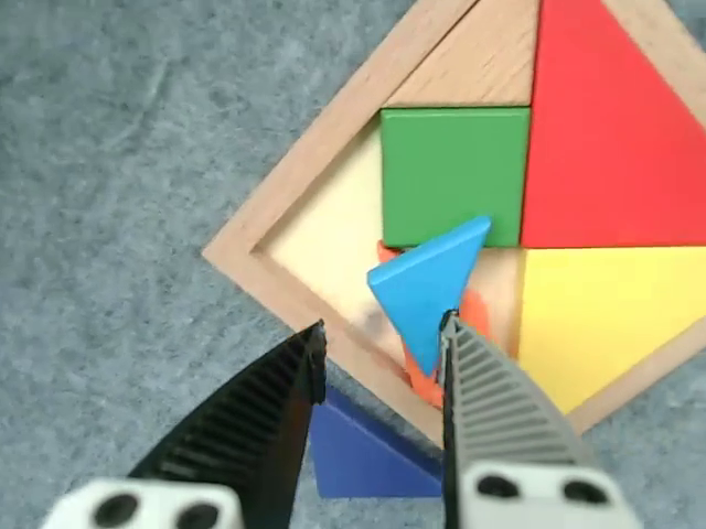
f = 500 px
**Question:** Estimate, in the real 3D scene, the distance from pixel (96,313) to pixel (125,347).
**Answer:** 0.014 m

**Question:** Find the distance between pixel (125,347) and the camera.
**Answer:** 0.161 m

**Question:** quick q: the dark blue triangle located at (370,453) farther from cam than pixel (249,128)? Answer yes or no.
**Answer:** yes

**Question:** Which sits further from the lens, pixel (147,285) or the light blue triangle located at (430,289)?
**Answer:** pixel (147,285)

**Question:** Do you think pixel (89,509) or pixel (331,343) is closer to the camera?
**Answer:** pixel (89,509)

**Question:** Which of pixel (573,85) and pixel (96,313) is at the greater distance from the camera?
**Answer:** pixel (96,313)

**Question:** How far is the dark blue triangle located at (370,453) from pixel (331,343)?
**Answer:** 0.041 m

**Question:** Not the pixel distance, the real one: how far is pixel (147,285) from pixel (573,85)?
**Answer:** 0.128 m

